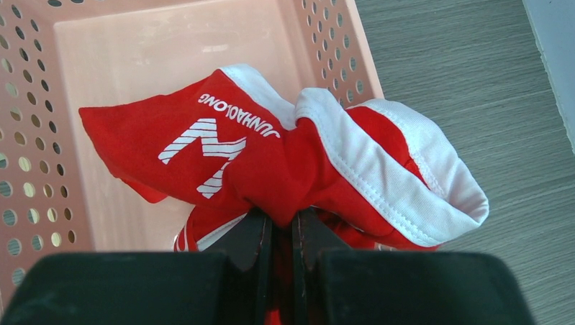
In this photo, of the spot at (x=28, y=159) and the perforated pink plastic basket near (x=167, y=44), the one closer to the camera is the spot at (x=28, y=159).
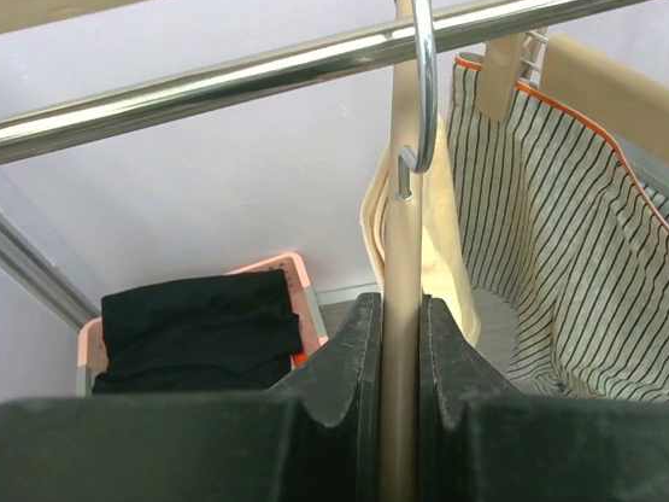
In this photo, of the spot at (x=627, y=372) and the folded black clothes near (x=200, y=324), the one closer to the camera is the spot at (x=627, y=372).
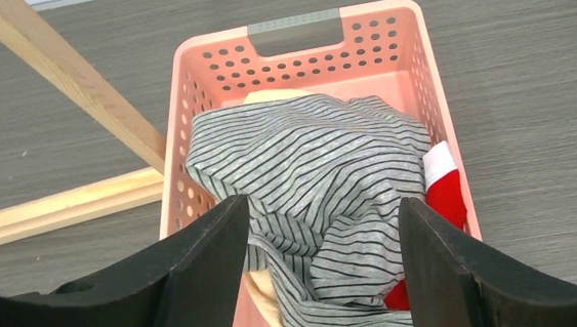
In this photo, of the underwear near (x=311, y=169) and the pink basket near (x=296, y=45), the one closer to the camera is the underwear.
